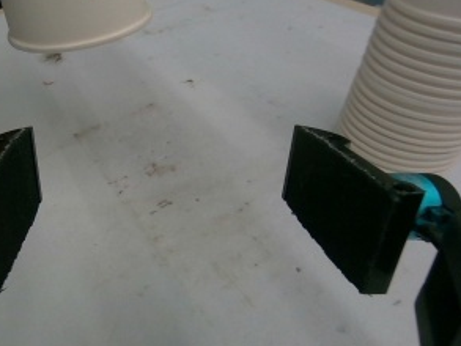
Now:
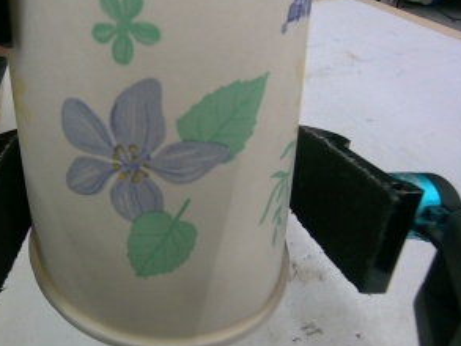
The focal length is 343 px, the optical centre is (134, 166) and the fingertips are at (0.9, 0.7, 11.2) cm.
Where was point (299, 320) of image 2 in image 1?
[156, 199]
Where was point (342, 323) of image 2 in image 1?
[186, 194]
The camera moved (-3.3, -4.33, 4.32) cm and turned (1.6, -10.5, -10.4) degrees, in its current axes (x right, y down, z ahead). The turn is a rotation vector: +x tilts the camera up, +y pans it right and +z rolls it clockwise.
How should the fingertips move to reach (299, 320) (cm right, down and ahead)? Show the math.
Same point in image 1: (156, 199)
Lens distortion: small
With the camera's turn undone = (156, 199) rotated by (-1.6, 10.5, 10.4) degrees = (213, 219)
Shift in y = 219 − 320 = -101 px
Pixels from centre = 219 − 166 = 53 px
Depth = (focal length × move down − pixels from centre × move ahead) / shift = (343 × (-4.33) − 53 × 4.32) / (-101) = (-1485.19 − 228.96) / (-101) = -1714.15 / (-101) = 17.0 cm
Right of the camera = (x − centre x) × depth / focal length = (299 − 134) × 17.0 / 343 = 8.2 cm
Down from the camera = (y − centre y) × depth / focal length = (320 − 166) × 17.0 / 343 = 7.6 cm
Offset = (right, down, depth) − fingertips = (8.2, 7.6, 17.0) − (0.9, 0.7, 11.2) = (7.3, 6.9, 5.8) cm
Between the fingers? no
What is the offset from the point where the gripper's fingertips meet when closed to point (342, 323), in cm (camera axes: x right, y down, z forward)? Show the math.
Same point in image 1: (186, 194)
Lens distortion: small
With the camera's turn undone = (186, 194) rotated by (-1.6, 10.5, 10.4) degrees = (246, 220)
Shift in y = 220 − 323 = -103 px
Pixels from centre = 220 − 166 = 54 px
Depth = (focal length × move down − pixels from centre × move ahead) / shift = (343 × (-4.33) − 54 × 4.32) / (-103) = (-1485.19 − 233.28) / (-103) = -1718.47 / (-103) = 16.7 cm
Right of the camera = (x − centre x) × depth / focal length = (342 − 134) × 16.7 / 343 = 10.1 cm
Down from the camera = (y − centre y) × depth / focal length = (323 − 166) × 16.7 / 343 = 7.6 cm
Offset = (right, down, depth) − fingertips = (10.1, 7.6, 16.7) − (0.9, 0.7, 11.2) = (9.2, 6.9, 5.5) cm
Between the fingers? no
